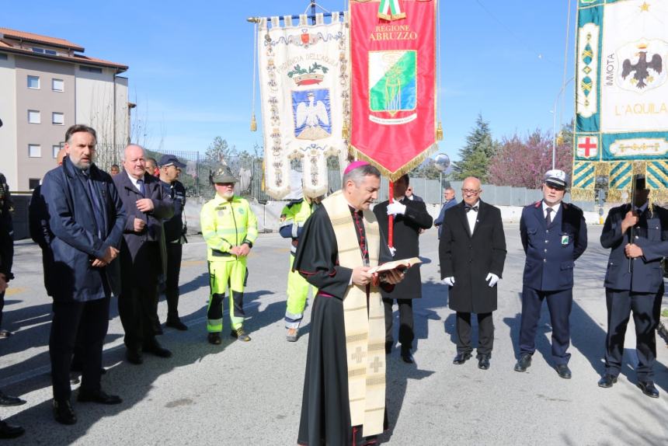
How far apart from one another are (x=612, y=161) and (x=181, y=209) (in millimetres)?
5294

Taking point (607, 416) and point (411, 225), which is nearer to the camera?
point (607, 416)

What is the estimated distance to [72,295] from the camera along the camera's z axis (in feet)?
13.3

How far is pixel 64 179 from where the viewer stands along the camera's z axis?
4.09 metres

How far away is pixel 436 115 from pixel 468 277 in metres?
1.79

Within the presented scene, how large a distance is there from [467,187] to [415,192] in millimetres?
28987

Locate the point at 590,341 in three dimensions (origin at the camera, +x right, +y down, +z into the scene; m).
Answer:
(3.18, 1.47, 6.86)

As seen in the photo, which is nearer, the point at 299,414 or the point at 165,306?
the point at 299,414

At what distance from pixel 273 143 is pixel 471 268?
9.59ft

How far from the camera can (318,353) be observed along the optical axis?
357cm

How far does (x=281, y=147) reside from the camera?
699cm

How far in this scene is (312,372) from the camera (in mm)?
3584

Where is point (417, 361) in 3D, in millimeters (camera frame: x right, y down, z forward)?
(884, 1467, 5863)

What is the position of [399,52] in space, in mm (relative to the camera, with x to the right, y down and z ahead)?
(718, -1864, 6059)

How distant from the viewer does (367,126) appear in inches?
241

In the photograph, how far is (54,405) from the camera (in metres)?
4.08

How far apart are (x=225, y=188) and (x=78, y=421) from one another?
3.05m

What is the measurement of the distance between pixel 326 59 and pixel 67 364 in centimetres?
442

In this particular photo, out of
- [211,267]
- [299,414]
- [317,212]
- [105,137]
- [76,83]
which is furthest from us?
[76,83]

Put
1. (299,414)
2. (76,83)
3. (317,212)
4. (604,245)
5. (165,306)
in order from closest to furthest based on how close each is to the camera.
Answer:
(317,212), (299,414), (604,245), (165,306), (76,83)

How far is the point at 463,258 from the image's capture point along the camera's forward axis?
587 cm

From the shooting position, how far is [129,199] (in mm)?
5445

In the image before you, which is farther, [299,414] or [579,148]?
[579,148]
